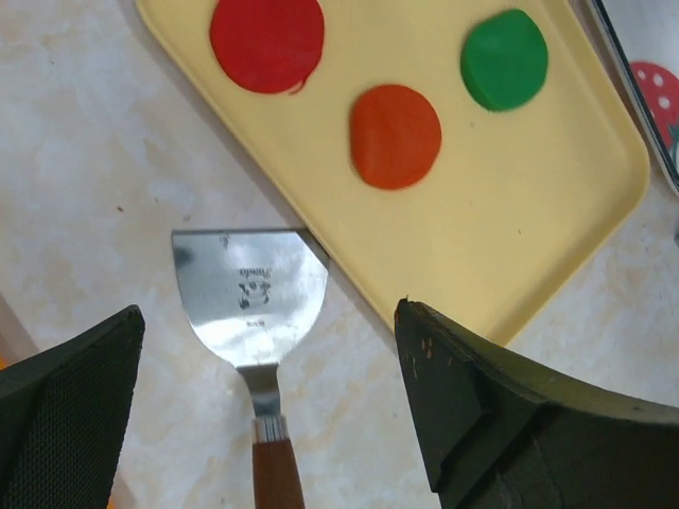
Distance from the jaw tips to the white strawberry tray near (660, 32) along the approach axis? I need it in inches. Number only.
9.7

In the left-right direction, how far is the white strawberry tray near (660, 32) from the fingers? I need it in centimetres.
right by 27.1

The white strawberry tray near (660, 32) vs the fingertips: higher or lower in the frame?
higher

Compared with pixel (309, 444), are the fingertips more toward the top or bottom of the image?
top

